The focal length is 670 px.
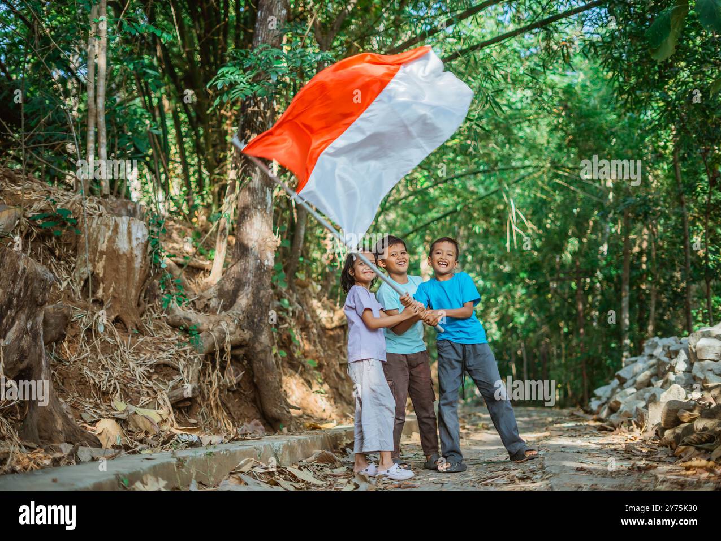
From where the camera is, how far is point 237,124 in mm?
8276

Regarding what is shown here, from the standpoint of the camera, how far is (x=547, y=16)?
832 cm

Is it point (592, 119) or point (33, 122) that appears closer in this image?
point (33, 122)

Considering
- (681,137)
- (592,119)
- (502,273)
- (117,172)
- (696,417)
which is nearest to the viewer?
(696,417)

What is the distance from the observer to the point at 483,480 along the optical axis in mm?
4319

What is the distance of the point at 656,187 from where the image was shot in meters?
11.8

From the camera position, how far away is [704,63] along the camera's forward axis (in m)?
6.87

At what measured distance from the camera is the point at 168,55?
876cm

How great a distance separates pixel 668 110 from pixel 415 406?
5.15m

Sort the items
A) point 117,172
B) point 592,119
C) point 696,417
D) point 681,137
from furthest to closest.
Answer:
point 592,119 → point 681,137 → point 117,172 → point 696,417

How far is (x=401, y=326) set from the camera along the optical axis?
509 centimetres

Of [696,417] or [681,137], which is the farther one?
[681,137]

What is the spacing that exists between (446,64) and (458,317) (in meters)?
3.91

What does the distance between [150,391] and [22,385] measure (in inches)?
57.9

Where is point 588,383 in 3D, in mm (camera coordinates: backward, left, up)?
(-14519, -4946, -2449)

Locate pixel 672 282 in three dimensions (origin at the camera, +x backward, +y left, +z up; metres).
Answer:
(-12.06, -5.61, -0.22)

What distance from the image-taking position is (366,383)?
15.8ft

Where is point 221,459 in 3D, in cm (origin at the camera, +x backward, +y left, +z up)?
(-432, 90, -122)

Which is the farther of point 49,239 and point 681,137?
point 681,137

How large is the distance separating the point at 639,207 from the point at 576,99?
3.10 m

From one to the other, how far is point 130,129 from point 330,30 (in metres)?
2.78

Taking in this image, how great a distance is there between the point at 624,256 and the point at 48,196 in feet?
32.9

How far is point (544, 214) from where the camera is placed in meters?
13.8
